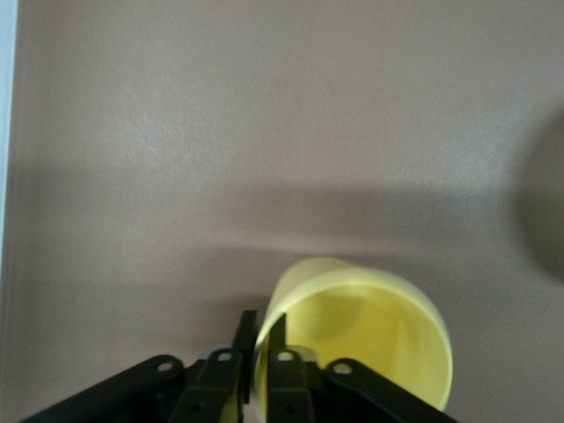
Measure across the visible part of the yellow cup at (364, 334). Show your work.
Actual size ≈ 8.0 cm
Edge pixels: (257, 341), (445, 329)
Size in pixels = √((445 - 257)² + (341 - 329)²) = 188 px
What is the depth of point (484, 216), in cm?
20.5
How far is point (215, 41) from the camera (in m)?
0.19
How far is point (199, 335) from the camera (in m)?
0.21
